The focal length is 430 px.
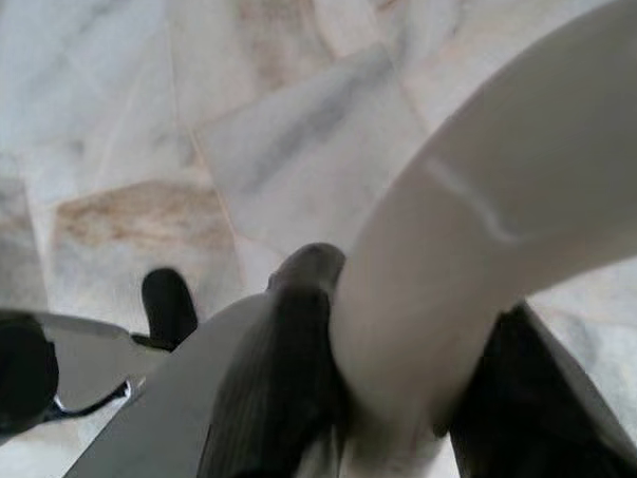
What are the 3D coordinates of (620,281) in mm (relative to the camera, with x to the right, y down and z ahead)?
(428, 60, 609)

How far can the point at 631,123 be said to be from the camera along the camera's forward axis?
66 millimetres

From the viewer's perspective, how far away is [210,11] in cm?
63.7

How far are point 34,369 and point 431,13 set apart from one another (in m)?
0.63

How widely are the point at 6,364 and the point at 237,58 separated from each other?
0.49 meters

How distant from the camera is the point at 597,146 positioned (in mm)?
68

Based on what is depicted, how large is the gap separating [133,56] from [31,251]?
1.170 ft

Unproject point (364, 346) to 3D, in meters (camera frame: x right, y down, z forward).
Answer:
(0.007, 0.016, 0.063)

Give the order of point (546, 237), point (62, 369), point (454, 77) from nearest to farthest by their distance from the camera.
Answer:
1. point (546, 237)
2. point (62, 369)
3. point (454, 77)

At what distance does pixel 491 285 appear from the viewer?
75 mm

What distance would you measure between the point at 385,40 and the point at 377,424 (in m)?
0.64

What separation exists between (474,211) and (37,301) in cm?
79.9

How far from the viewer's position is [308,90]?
0.63 metres

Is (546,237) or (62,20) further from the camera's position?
(62,20)

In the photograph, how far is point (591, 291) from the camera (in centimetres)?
61.1

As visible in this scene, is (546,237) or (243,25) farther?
(243,25)

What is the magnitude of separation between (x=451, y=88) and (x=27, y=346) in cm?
57.8

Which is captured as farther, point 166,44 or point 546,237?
point 166,44

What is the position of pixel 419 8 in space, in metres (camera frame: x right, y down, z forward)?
(0.144, -0.327, 0.603)

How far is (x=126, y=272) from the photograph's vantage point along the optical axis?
66.8 centimetres

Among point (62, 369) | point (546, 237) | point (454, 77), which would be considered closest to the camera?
point (546, 237)

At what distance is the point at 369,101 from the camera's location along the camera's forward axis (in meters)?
0.62

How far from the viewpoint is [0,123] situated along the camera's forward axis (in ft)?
2.26
